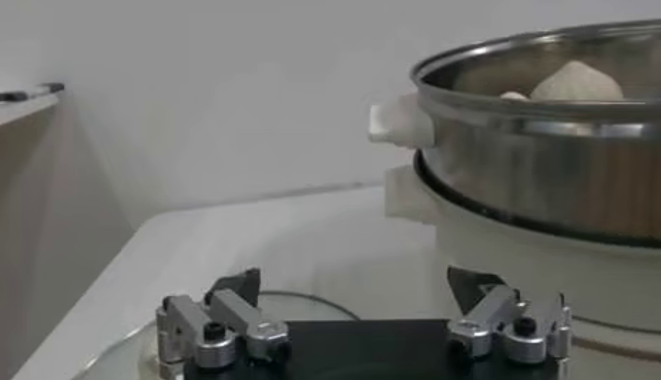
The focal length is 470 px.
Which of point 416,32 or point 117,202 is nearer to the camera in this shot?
point 416,32

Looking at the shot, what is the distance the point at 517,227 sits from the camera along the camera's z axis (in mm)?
261

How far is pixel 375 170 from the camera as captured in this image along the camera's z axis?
71.3 centimetres

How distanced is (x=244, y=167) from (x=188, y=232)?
5.12 inches

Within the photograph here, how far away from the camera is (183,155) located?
71.7 centimetres

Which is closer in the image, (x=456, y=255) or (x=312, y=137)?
(x=456, y=255)

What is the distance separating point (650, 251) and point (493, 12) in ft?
1.57

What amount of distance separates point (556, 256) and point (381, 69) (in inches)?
17.67

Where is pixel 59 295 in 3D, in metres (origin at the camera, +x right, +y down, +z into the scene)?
(-0.479, 0.185, 0.829)

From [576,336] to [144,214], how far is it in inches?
25.98

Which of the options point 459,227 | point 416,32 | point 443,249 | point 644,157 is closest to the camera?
point 644,157

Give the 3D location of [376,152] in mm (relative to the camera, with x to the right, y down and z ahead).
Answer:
(69, -56, 703)

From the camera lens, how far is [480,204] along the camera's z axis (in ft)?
0.94

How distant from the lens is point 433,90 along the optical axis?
11.37 inches

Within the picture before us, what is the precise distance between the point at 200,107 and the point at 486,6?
16.80 inches

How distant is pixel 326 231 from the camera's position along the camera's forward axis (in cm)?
60.7

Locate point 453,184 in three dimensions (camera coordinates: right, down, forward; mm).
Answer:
(81, -4, 308)

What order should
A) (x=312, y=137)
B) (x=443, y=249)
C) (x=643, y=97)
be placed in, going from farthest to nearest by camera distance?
(x=312, y=137), (x=643, y=97), (x=443, y=249)

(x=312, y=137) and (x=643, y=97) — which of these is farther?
(x=312, y=137)

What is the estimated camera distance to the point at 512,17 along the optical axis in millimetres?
617

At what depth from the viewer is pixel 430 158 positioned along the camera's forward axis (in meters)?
0.34

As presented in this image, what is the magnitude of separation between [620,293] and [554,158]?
8.3cm

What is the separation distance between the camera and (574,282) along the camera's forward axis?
10.23 inches
